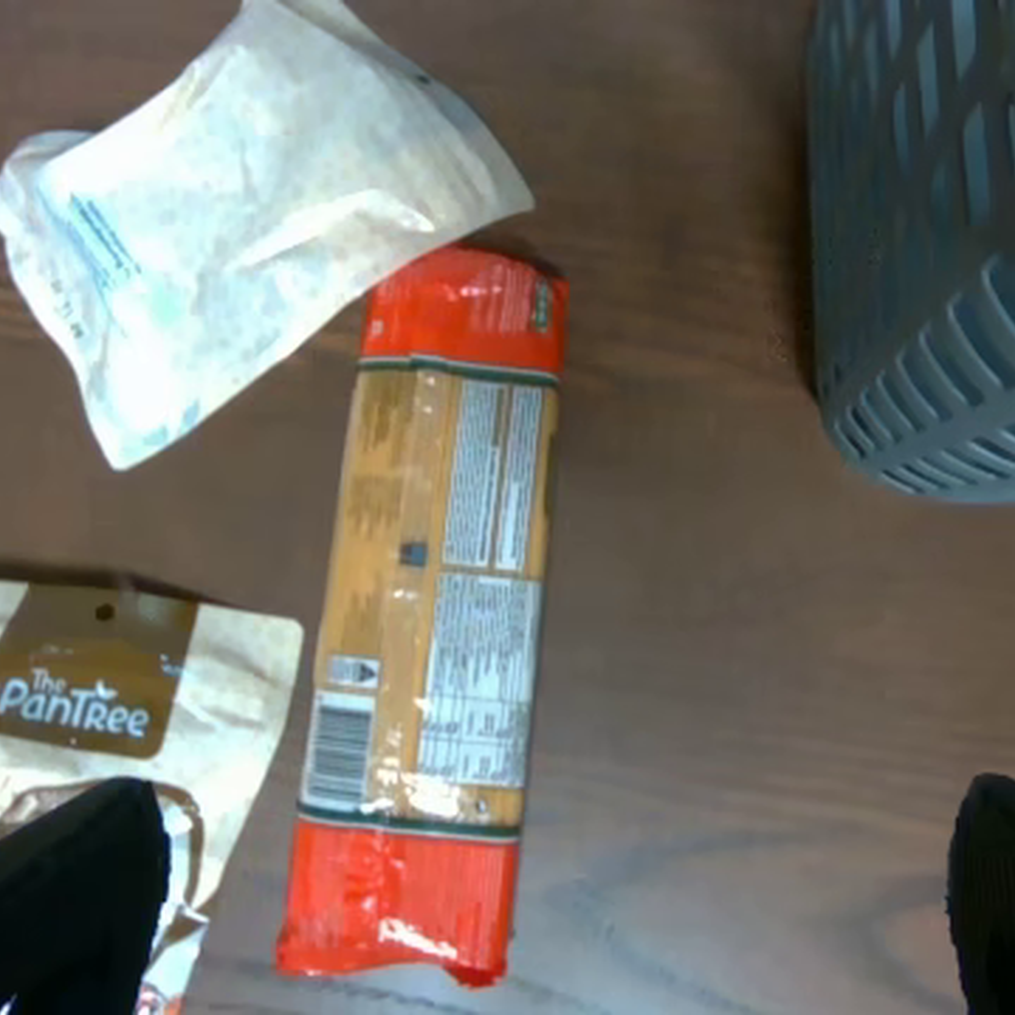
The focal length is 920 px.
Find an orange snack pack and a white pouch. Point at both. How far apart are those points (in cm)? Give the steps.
Orange snack pack: at (401, 883), depth ≈ 34.2 cm
White pouch: at (201, 224), depth ≈ 37.3 cm
Gap in the image plane ≈ 27.1 cm
Depth gap = 37.3 - 34.2 = 3.1 cm
Total distance = sqrt(gap in the image plane^2 + depth gap^2) = sqrt(27.1^2 + 3.1^2) = 27.3 cm
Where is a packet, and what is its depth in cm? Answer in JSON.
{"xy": [69, 689], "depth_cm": 34.9}
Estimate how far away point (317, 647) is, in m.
0.384
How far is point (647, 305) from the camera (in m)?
0.407
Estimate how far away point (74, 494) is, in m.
0.396
